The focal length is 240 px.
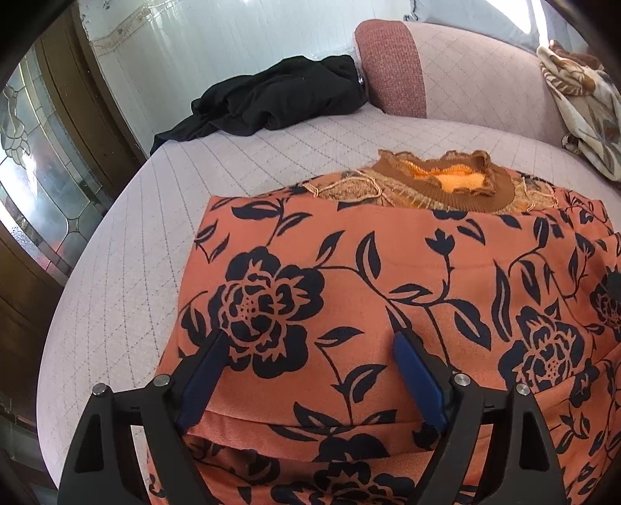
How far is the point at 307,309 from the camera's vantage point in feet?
0.405

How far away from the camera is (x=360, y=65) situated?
1.100ft

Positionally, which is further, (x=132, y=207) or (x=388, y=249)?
(x=132, y=207)

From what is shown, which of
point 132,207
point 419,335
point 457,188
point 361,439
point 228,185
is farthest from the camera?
point 132,207

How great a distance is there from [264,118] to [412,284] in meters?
0.324

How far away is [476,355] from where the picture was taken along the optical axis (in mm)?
89

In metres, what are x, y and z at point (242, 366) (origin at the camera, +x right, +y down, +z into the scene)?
(-0.034, 0.051, 0.110)

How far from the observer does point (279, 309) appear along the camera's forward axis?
125mm

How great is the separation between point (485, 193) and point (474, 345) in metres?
0.146

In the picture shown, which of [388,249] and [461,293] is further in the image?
[388,249]

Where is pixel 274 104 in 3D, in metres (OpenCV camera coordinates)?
(-0.051, -0.238, 0.287)

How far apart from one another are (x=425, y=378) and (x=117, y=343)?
0.759 feet

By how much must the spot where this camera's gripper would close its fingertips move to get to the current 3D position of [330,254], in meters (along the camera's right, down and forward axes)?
(0.013, -0.041, 0.008)

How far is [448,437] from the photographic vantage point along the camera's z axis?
44 millimetres

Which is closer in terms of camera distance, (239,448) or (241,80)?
(239,448)

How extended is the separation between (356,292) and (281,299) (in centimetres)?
4.1

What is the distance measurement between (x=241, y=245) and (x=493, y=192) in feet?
0.717

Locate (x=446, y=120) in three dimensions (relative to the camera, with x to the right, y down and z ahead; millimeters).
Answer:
(247, -261, 313)

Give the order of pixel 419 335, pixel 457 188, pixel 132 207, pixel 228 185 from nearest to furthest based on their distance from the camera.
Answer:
pixel 419 335 < pixel 457 188 < pixel 228 185 < pixel 132 207

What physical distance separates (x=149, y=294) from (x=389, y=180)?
0.231 metres

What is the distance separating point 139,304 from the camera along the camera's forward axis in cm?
17.4

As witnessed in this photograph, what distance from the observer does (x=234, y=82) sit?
0.314m

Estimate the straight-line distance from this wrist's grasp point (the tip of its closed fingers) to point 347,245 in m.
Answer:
0.053

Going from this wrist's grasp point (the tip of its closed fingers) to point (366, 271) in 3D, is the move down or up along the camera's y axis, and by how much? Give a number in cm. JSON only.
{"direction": "up", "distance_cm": 3.2}

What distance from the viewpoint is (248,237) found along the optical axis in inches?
5.99

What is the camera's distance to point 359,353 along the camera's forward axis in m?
0.106

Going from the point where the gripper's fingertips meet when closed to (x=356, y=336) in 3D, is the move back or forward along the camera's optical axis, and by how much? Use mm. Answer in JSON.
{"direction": "back", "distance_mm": 19}
